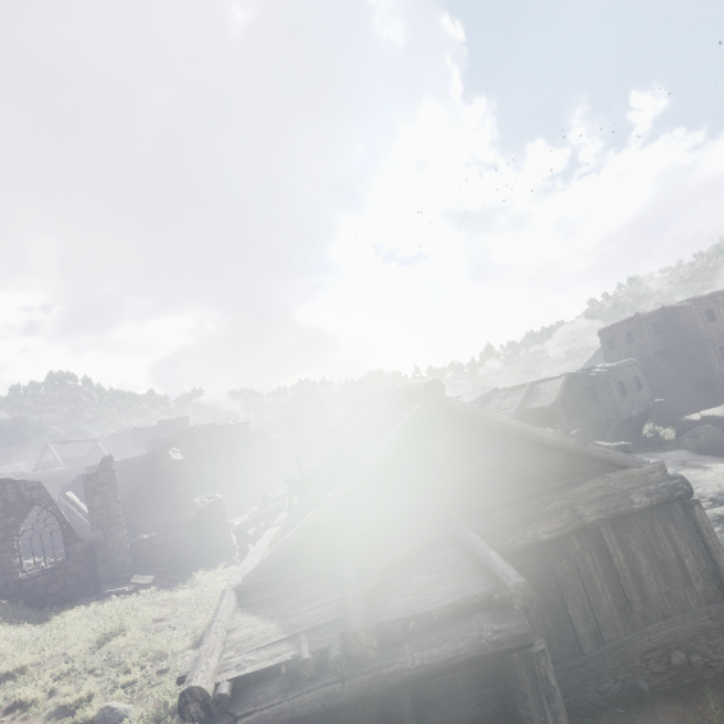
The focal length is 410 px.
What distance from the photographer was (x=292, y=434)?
64.6 metres

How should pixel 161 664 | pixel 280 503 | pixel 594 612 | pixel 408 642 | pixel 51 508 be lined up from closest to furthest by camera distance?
pixel 408 642 → pixel 594 612 → pixel 161 664 → pixel 280 503 → pixel 51 508

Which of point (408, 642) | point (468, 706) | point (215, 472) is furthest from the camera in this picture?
point (215, 472)

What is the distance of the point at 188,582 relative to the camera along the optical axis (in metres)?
18.7

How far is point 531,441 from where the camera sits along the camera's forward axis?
26.4ft

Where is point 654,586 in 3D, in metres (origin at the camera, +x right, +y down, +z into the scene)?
(5.74, 4.44, 7.57)

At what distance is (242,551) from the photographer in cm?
1605

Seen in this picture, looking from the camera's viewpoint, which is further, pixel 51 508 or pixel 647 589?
pixel 51 508

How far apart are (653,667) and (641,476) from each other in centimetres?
354

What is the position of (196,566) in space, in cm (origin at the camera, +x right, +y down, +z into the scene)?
(-862, 1077, 2128)

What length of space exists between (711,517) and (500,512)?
980 cm

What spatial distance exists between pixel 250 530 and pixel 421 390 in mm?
12325

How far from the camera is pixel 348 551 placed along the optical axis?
7618 millimetres

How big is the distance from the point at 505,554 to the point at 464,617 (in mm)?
2398

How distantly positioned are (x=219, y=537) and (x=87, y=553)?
5865 mm

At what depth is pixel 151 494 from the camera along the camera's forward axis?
37.9m

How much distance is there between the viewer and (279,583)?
289 inches

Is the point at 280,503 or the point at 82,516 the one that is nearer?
the point at 280,503

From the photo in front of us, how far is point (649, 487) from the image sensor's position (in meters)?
8.01

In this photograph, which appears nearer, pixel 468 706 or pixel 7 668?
pixel 468 706

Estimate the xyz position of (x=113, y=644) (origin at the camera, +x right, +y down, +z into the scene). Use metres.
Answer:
(-7.89, 9.03, 12.95)

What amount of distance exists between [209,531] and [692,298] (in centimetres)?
3469

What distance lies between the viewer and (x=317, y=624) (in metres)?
5.89
